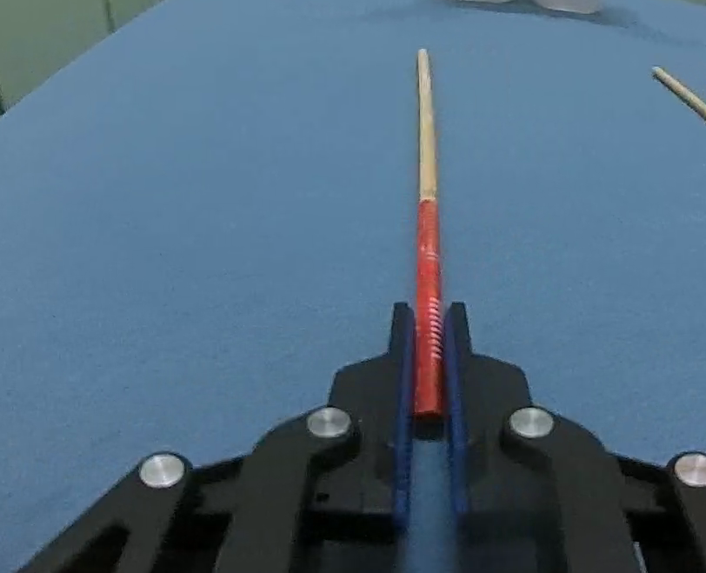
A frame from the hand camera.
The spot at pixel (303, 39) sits 12.4 in from the camera.
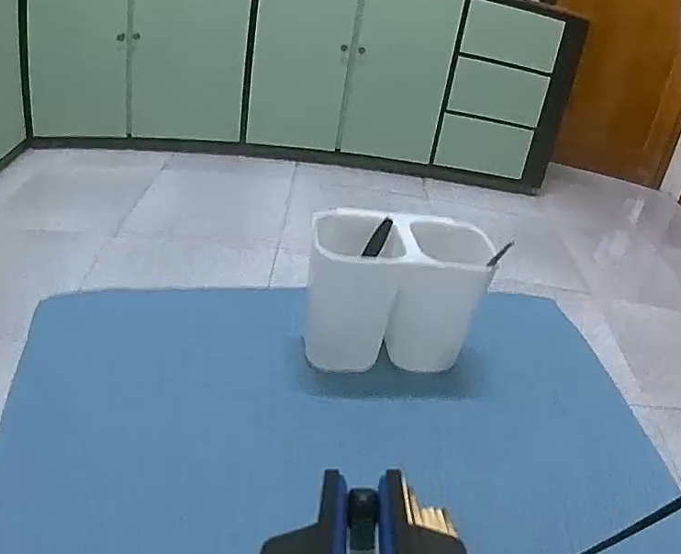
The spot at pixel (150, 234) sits 64.4 in from the camera.
